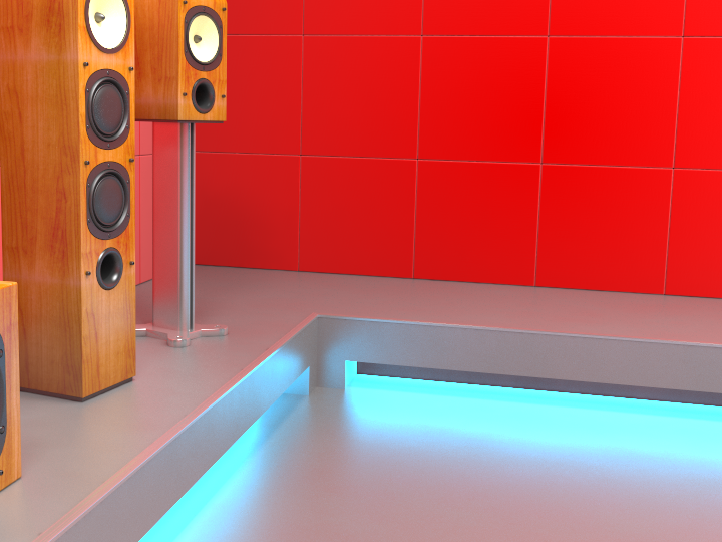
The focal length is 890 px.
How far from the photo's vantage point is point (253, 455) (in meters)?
2.43

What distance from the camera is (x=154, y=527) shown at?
1.99m

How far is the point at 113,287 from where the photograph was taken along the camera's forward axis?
2.09m

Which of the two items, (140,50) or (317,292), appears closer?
(140,50)

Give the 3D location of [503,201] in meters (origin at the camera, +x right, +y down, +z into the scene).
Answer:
(0.58, -0.28, 3.61)

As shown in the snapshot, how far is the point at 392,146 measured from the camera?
3668mm

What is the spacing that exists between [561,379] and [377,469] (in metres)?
0.98

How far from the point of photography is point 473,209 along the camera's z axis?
3.64 m

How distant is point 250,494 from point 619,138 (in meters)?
2.11

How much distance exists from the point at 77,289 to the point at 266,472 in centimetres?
70

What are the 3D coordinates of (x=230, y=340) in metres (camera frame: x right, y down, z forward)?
(-0.39, 0.21, 2.63)

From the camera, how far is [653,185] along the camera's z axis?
3.49 metres

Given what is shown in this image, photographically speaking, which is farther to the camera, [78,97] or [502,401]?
[502,401]

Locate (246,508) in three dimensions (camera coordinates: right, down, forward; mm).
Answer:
(-269, 554, 2103)

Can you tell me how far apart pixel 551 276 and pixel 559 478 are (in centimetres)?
140

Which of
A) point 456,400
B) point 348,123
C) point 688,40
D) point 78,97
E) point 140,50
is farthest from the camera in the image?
point 348,123

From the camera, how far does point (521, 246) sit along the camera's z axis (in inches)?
143

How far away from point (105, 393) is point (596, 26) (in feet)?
7.76

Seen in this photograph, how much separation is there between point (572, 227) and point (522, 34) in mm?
790

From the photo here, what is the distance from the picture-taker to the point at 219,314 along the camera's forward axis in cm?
297

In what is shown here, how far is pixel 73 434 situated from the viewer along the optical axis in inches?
72.5

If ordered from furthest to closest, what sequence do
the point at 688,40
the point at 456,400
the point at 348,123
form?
the point at 348,123 → the point at 688,40 → the point at 456,400

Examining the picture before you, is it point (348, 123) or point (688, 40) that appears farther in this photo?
point (348, 123)
